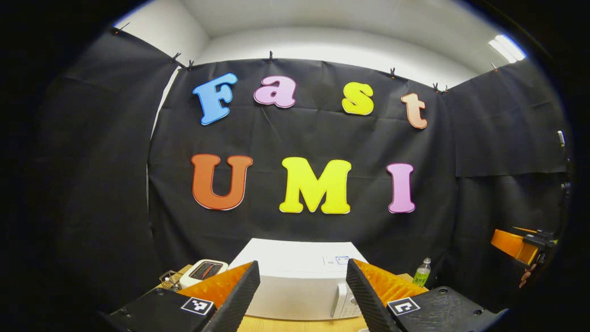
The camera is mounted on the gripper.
| Euclidean the small white appliance seen at (204,271)–the green bottle seen at (422,272) | 76cm. |
| sensor-to-white microwave oven seen at (300,281) distance | 36cm. |
| depth at pixel (452,204) | 75cm. |
| depth to the green bottle seen at (422,272) | 42cm. |
